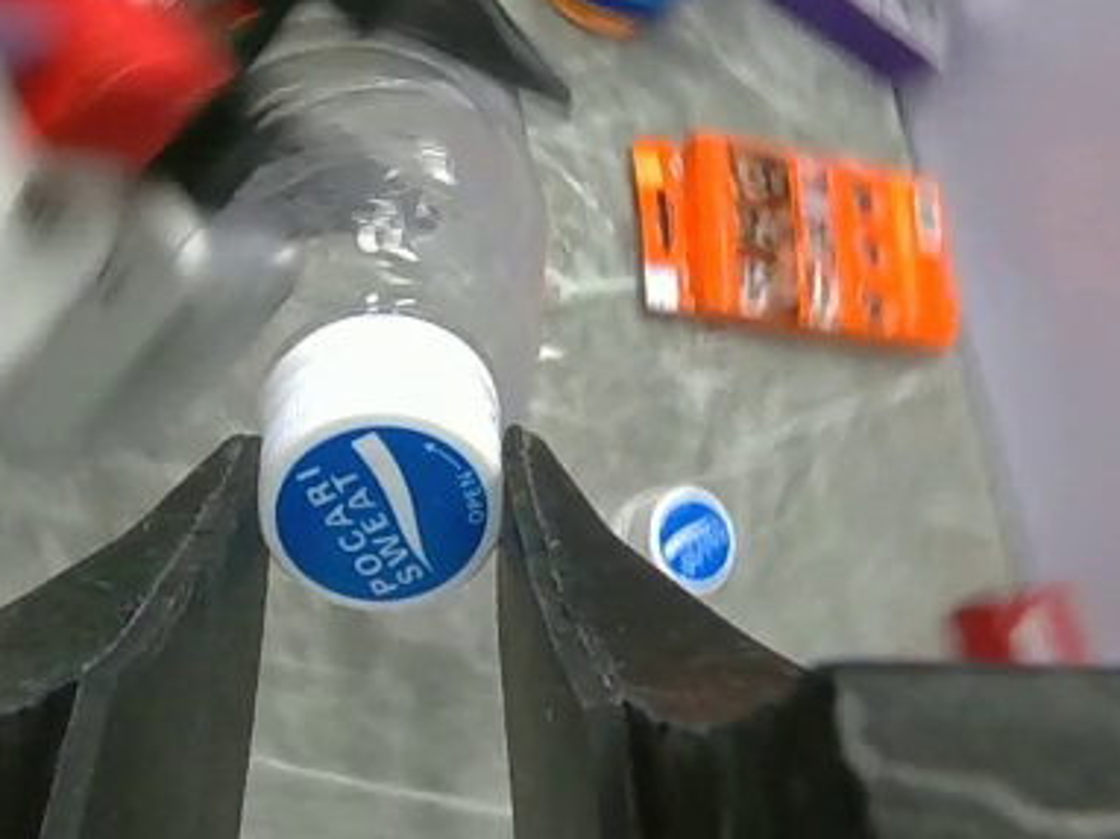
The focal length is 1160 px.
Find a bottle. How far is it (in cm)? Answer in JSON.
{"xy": [394, 368], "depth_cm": 13.5}
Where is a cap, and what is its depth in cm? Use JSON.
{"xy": [382, 426], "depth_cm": 12.8}
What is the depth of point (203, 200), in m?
0.138
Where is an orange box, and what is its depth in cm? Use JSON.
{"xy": [781, 236], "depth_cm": 62.1}
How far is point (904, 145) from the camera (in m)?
0.714
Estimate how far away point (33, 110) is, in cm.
11.5
